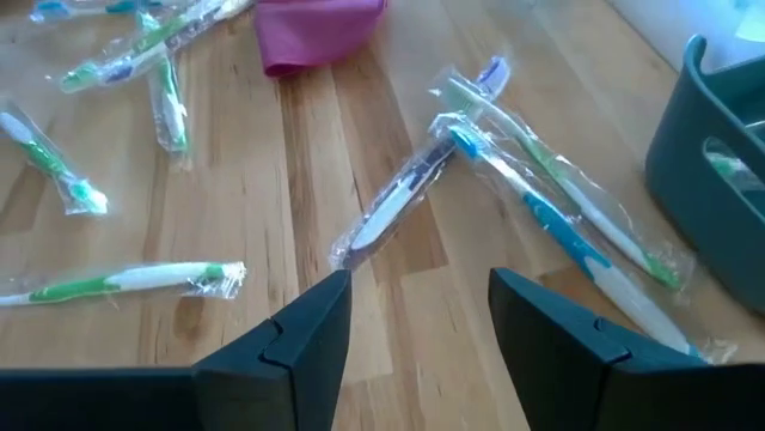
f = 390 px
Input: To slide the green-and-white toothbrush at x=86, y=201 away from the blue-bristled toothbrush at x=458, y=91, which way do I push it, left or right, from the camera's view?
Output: Left.
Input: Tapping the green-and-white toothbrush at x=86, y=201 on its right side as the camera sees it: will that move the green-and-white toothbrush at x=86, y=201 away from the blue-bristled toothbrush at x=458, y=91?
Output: Yes.
